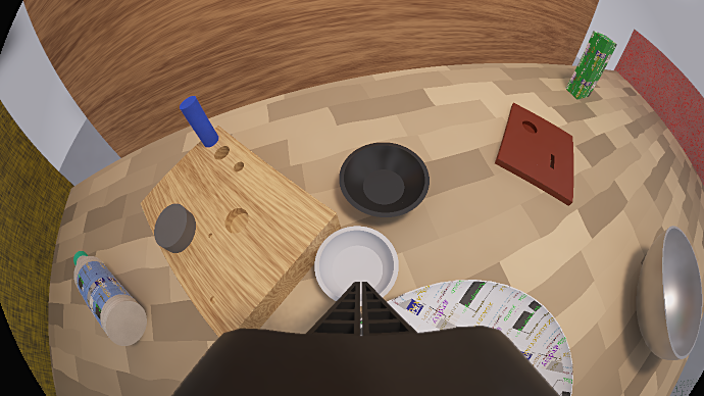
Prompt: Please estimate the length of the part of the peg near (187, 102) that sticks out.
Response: 6 centimeters

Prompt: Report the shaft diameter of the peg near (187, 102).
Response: 2 centimeters

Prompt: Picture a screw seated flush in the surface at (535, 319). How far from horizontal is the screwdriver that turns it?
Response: 48°

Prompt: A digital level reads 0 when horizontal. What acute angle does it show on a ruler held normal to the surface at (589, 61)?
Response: 0°

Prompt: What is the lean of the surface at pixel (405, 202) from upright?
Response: 46°

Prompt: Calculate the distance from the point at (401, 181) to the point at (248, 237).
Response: 16 centimeters

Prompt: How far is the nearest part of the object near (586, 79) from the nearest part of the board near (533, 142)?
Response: 18 centimeters

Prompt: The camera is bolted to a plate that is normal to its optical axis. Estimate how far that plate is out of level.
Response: 30°

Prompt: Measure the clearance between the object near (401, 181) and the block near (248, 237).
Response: 2 centimeters

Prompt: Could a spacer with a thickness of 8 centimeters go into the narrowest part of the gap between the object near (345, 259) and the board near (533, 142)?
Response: Yes

